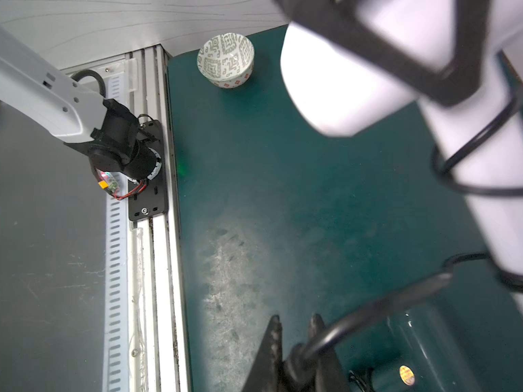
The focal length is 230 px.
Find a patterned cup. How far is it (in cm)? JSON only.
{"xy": [226, 55], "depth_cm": 52.2}
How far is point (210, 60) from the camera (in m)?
0.51
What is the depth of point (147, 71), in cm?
56.0
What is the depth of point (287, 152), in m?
0.47
